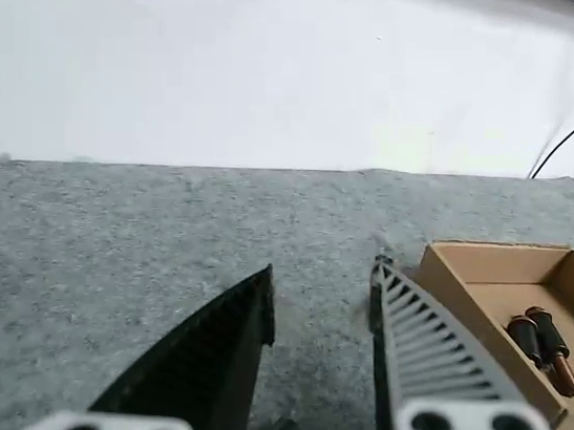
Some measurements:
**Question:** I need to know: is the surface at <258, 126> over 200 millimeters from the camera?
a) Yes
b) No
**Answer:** a

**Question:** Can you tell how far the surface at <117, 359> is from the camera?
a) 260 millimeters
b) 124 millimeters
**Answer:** a

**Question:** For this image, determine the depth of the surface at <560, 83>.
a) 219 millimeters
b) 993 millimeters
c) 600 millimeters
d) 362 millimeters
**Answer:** c

